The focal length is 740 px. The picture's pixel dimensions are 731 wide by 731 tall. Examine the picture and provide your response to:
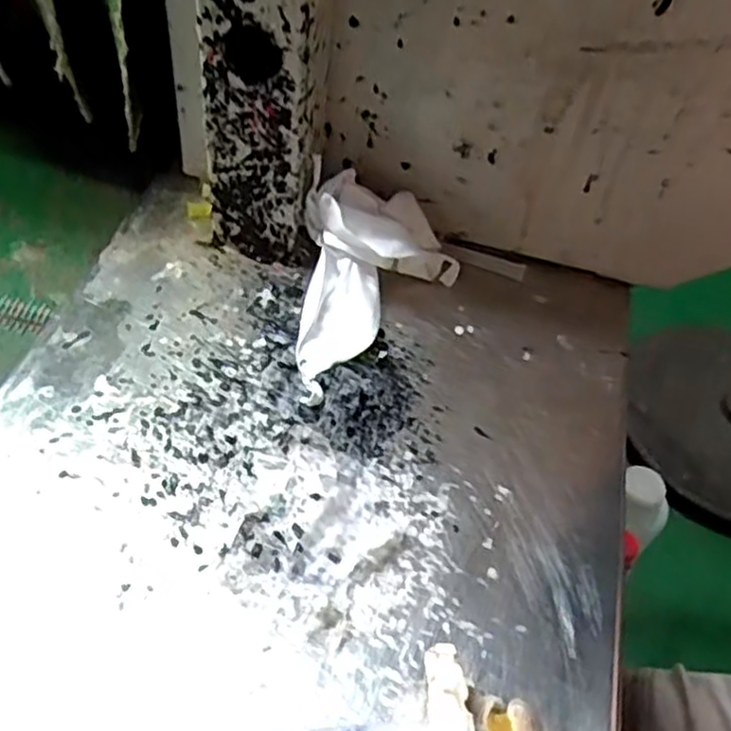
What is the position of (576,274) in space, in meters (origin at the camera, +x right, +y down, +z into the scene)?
(0.100, -0.043, 0.349)

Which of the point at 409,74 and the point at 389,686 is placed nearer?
the point at 389,686

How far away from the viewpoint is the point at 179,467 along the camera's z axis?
0.263m

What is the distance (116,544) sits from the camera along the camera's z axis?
0.794ft

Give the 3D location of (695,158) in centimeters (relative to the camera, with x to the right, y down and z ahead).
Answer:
(13.1, -8.2, 29.4)

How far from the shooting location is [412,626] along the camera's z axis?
23.6cm

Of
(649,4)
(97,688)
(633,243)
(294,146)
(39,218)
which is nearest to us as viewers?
(97,688)

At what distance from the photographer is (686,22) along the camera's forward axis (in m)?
0.259

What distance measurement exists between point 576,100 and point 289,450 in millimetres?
176

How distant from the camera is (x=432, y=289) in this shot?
33.4 centimetres

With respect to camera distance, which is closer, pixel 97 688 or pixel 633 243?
pixel 97 688

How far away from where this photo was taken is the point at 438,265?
0.332m

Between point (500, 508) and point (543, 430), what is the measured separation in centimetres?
4.1

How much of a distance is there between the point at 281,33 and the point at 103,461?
0.162 m

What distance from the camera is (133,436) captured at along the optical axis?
26.8cm

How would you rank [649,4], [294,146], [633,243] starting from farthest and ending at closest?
[633,243]
[294,146]
[649,4]

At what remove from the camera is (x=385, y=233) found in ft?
1.022

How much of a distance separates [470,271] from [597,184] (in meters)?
0.067

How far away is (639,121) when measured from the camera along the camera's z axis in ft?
0.949

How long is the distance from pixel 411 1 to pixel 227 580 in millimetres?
217

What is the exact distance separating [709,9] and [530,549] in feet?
0.645

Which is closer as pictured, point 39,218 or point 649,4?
point 649,4

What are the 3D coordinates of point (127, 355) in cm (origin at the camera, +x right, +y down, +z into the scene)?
(-9.4, -0.4, 29.3)
